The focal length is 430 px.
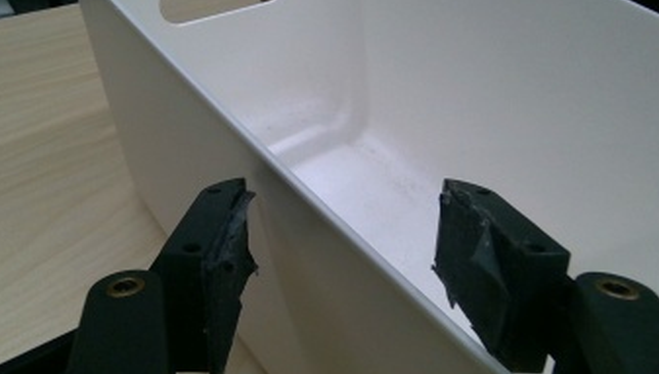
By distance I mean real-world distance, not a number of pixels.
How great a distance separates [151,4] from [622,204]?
0.860 ft

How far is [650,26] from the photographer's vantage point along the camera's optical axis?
19.3cm

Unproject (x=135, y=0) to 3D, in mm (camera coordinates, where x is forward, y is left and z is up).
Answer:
(212, 99, 95)

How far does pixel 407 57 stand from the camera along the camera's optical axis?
0.912 ft

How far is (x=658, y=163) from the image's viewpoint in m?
0.205

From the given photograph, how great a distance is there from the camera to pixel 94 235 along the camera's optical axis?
0.233 metres

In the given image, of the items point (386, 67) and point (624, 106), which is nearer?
point (624, 106)

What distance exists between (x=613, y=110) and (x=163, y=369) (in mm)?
232

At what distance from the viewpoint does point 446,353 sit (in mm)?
77

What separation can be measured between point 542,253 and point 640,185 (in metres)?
0.181

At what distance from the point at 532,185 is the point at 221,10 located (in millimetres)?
335

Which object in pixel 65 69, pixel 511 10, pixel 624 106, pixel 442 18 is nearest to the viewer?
pixel 624 106

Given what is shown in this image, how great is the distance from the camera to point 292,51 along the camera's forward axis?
28.4 cm

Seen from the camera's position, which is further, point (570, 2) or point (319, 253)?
point (570, 2)

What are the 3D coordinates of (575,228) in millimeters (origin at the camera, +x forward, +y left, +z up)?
(236, -134, -22)

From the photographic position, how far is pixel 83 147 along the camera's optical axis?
0.273 meters

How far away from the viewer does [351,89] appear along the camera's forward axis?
0.304 meters

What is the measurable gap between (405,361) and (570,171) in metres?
0.187

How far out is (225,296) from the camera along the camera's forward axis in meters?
0.081

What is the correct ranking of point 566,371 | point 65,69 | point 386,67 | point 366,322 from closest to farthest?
point 566,371
point 366,322
point 386,67
point 65,69

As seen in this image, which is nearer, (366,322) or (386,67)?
(366,322)

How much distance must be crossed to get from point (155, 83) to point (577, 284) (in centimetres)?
13.6

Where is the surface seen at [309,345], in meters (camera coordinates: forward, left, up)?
(0.136, 0.006, -0.051)
